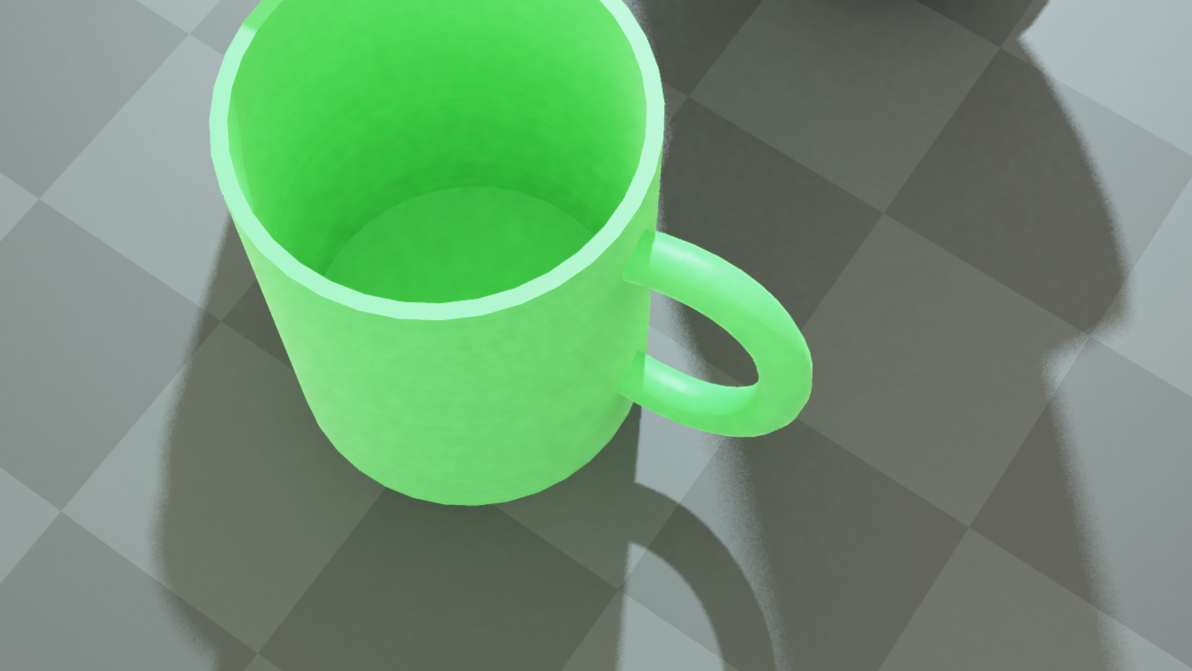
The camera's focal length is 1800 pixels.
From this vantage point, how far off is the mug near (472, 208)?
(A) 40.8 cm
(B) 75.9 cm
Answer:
(A)
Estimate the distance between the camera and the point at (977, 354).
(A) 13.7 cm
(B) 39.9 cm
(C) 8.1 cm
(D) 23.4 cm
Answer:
(B)
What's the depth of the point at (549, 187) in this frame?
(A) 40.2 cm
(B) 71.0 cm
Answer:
(A)
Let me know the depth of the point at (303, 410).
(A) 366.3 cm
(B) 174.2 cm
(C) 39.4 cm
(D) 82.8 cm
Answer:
(C)
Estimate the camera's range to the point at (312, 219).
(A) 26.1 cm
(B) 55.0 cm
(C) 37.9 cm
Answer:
(C)
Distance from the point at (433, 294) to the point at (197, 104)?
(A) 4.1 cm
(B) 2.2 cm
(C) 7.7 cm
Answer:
(C)
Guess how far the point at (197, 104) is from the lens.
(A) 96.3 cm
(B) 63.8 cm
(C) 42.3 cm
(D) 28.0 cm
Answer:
(C)
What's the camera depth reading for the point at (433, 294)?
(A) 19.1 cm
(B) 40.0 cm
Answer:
(B)
